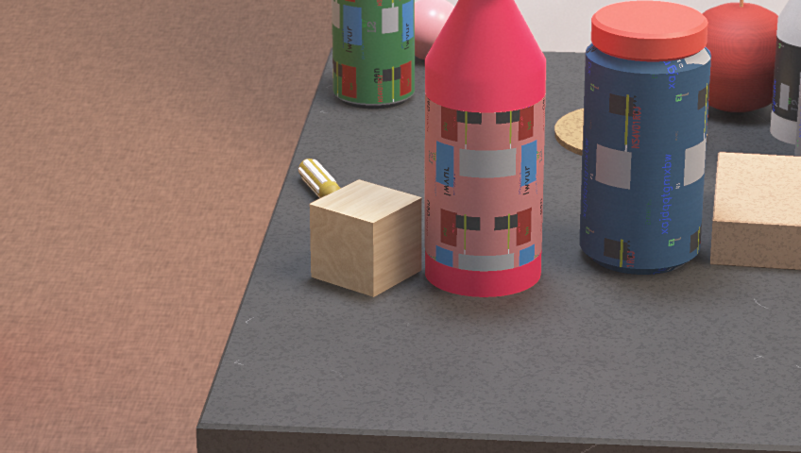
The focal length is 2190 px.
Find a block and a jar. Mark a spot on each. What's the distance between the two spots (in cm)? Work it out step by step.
Block: at (366, 237), depth ≈ 113.5 cm
Jar: at (644, 136), depth ≈ 113.2 cm
Difference across the image ≈ 15.4 cm
Depth difference = 113.5 - 113.2 = 0.3 cm
Straight-line distance = √(difference across the image² + depth difference²) = √(15.4² + 0.3²) = 15.4 cm
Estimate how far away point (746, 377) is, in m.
1.060
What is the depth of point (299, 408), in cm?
103.3
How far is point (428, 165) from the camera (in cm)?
113.8
